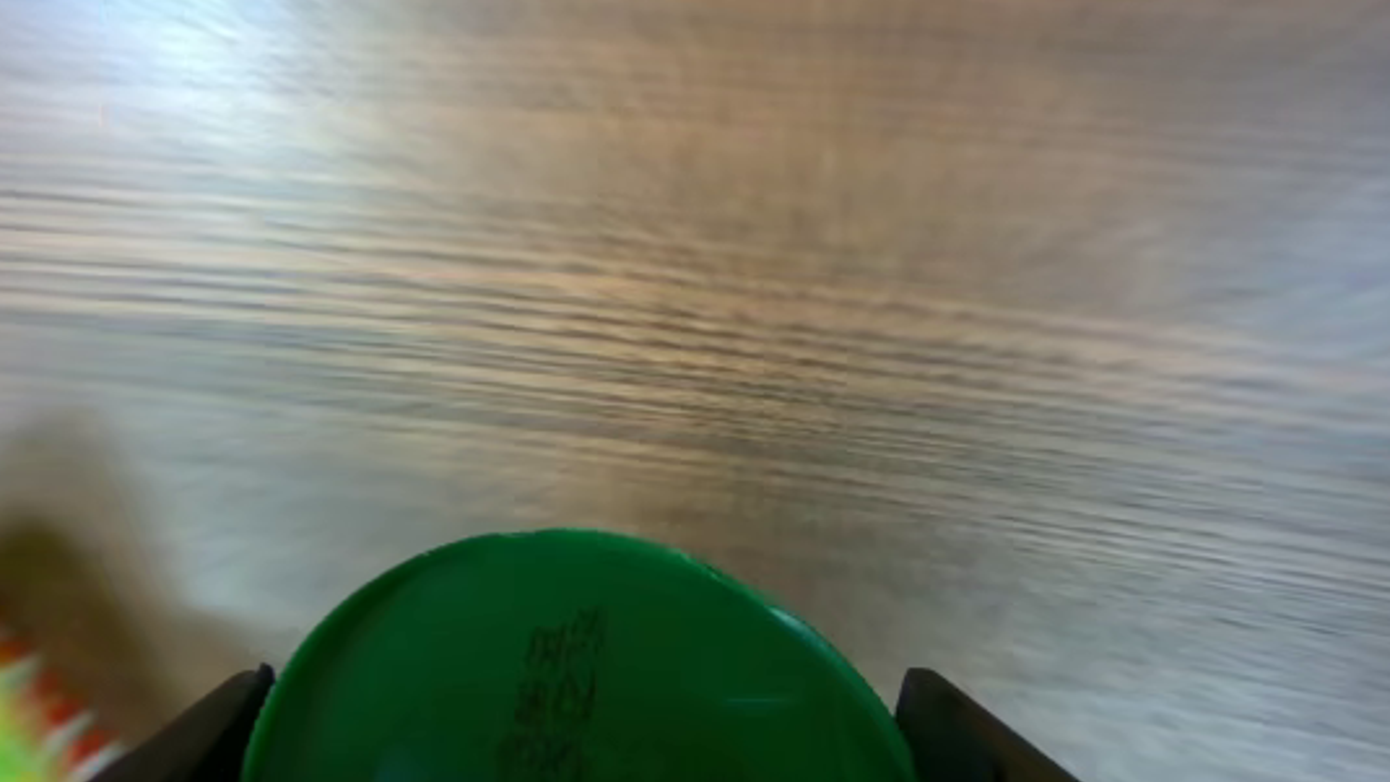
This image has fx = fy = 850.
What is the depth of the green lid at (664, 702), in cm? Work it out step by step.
True span ≈ 5.6 cm
Edges: (268, 702), (879, 702)
Span in pixels = 879 − 268 = 611 px
Depth = focal length × true span / span in pixels = 850 × 5.6 / 611 = 7.8 cm
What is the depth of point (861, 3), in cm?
12.6
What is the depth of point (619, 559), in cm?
8.0
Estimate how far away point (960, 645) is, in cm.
15.9
